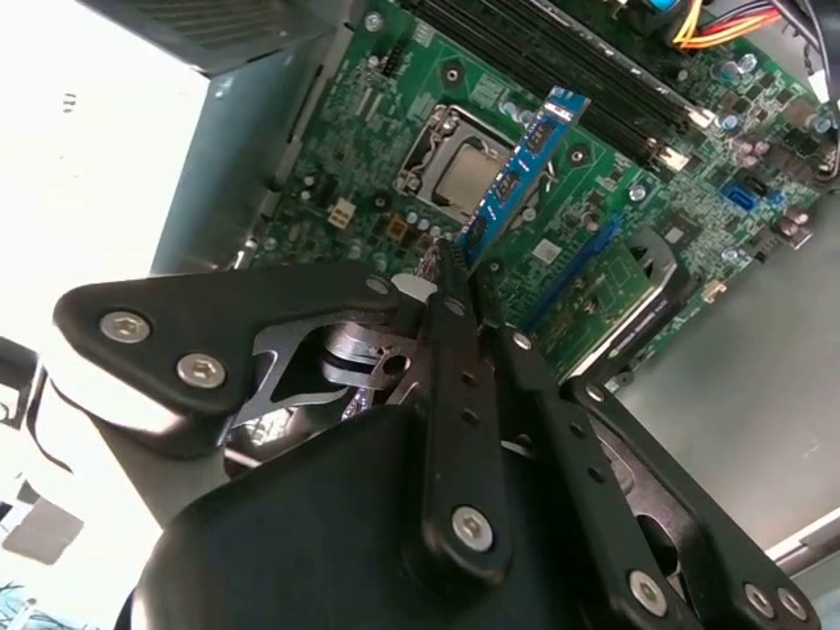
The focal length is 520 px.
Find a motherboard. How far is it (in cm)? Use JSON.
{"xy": [684, 176], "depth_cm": 26.5}
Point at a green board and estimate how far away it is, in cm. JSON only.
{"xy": [343, 210], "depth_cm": 28.3}
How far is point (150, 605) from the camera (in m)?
0.051
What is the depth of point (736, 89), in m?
0.242
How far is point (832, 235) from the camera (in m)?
0.251
